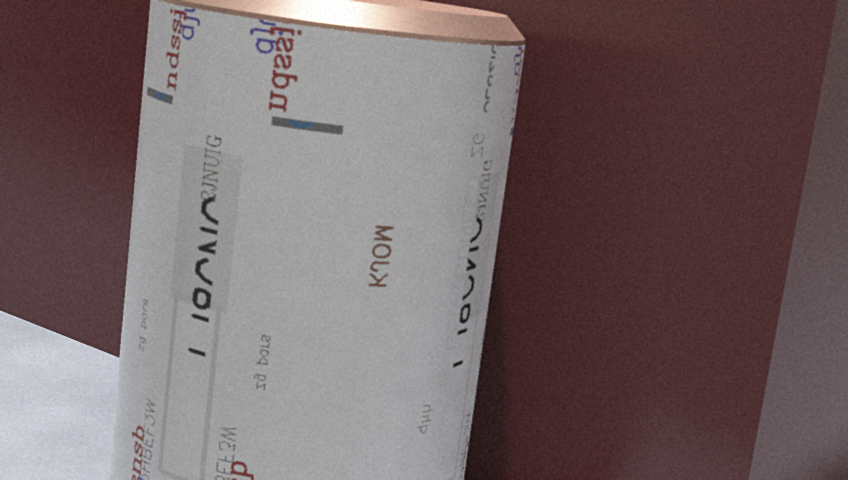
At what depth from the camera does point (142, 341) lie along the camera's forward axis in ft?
0.85

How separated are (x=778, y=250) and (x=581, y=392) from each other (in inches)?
2.16

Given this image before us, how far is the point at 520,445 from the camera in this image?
0.30 meters

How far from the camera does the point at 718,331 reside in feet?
0.90

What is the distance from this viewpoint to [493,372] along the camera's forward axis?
1.006ft

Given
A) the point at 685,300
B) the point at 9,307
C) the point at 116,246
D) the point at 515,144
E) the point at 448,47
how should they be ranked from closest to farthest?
the point at 448,47 → the point at 685,300 → the point at 515,144 → the point at 116,246 → the point at 9,307

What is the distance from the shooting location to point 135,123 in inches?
14.52

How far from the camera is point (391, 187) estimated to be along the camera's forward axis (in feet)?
0.80

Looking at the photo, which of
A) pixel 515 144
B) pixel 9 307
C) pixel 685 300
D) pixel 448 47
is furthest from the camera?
pixel 9 307

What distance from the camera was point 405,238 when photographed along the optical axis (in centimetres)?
24.7

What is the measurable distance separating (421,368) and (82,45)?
17.3cm

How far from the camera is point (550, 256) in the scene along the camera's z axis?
0.29m

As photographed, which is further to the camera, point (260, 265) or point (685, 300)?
point (685, 300)

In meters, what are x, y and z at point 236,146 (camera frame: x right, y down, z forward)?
(-0.033, -0.017, 0.241)

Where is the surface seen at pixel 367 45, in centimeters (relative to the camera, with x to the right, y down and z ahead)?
(-1.0, -3.4, 23.6)

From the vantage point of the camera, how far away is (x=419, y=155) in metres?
0.24

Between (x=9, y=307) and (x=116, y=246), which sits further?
(x=9, y=307)

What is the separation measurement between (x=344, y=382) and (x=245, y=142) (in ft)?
0.15

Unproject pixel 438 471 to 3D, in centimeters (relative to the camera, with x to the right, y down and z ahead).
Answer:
(0.3, 4.5, 26.8)

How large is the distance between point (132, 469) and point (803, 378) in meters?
0.14

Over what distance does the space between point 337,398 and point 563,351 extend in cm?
6.5

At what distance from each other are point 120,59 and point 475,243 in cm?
15.2

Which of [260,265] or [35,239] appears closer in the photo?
[260,265]
